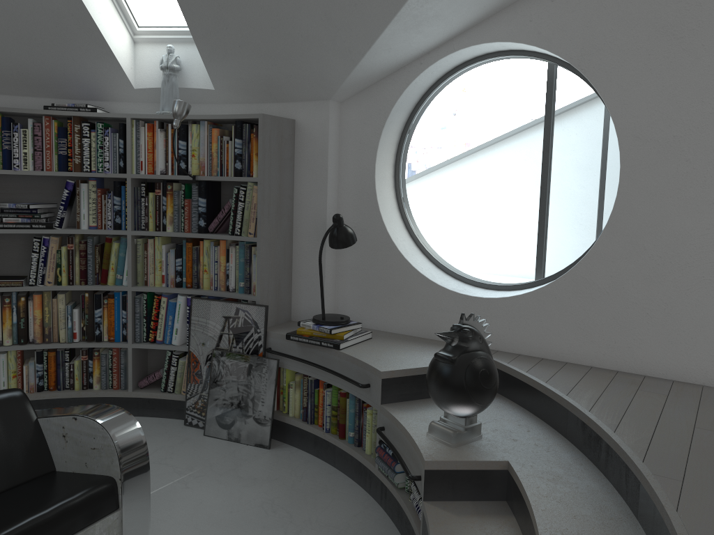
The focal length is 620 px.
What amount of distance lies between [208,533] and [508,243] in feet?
70.9

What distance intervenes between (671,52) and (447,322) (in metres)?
1.88

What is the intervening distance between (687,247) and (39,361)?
400 cm

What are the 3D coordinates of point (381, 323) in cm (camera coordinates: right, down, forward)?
(16, 49, 402)

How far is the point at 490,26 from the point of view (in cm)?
351

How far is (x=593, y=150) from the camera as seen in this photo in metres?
38.1

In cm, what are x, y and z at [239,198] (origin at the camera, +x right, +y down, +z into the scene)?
(-75, -32, 396)

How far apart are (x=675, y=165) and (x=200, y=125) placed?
280cm

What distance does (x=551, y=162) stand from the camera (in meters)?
36.9

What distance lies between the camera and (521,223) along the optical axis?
917 inches

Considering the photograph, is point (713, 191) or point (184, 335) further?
point (184, 335)

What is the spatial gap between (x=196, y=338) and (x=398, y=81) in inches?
83.4

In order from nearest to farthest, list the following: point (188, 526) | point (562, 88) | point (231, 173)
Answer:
point (188, 526), point (231, 173), point (562, 88)

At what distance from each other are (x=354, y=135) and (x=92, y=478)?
251cm

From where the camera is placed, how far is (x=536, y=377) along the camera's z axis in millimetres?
3101

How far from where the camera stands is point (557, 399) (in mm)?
2863

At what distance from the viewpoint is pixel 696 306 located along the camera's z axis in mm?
3055

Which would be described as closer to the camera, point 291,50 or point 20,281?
point 291,50

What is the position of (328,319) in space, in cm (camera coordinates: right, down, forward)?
(-17, 42, 369)

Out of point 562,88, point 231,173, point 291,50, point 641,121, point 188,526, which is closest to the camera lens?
point 188,526

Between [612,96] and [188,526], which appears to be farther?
[612,96]

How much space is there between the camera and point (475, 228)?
78.2 ft

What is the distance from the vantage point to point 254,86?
4070 millimetres
